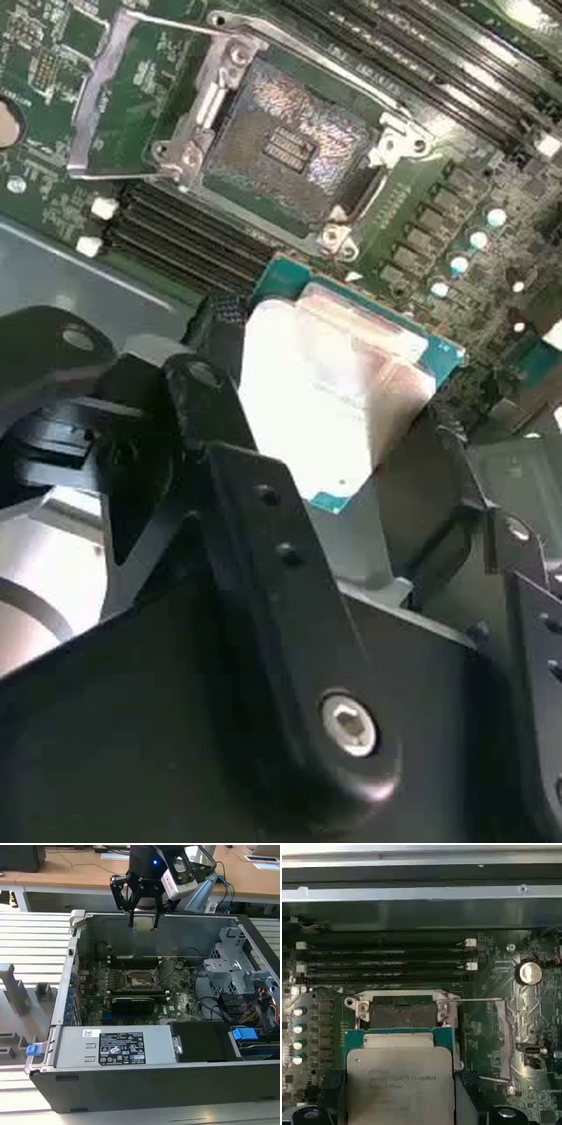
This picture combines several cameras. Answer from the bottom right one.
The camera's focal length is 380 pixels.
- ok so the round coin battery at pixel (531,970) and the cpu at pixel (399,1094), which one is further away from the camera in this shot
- the round coin battery
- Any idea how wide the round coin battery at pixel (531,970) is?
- approx. 2.4 centimetres
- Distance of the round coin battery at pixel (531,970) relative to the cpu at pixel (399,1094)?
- approx. 22.5 centimetres
